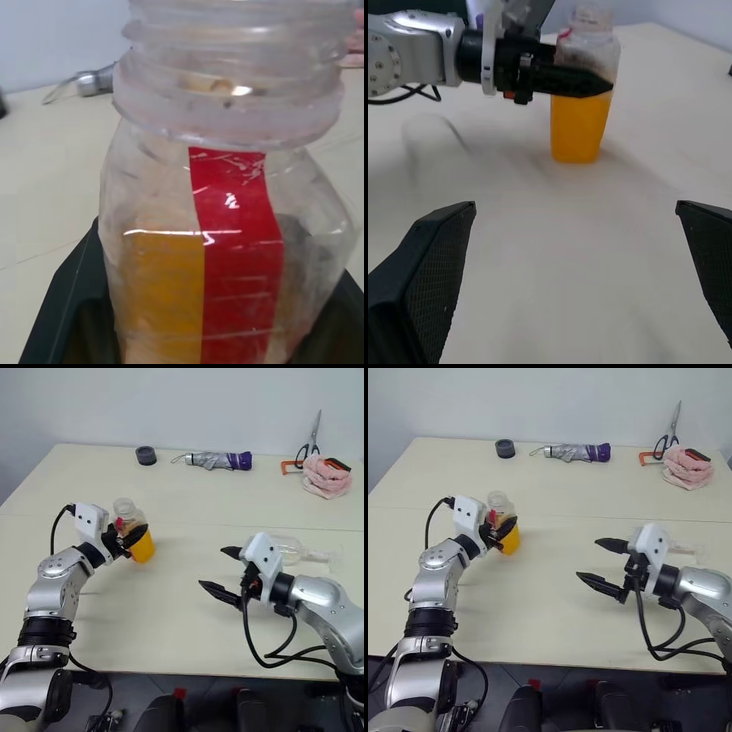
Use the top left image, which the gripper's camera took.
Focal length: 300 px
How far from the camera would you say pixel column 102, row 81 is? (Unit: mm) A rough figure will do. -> Looks like 438 mm.
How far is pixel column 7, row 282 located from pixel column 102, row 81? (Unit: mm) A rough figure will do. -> roughly 328 mm
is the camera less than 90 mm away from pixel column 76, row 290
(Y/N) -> Y
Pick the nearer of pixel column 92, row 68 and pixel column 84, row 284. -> Pixel column 84, row 284 is closer to the camera.
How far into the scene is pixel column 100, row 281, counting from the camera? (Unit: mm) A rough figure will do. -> Roughly 61 mm.
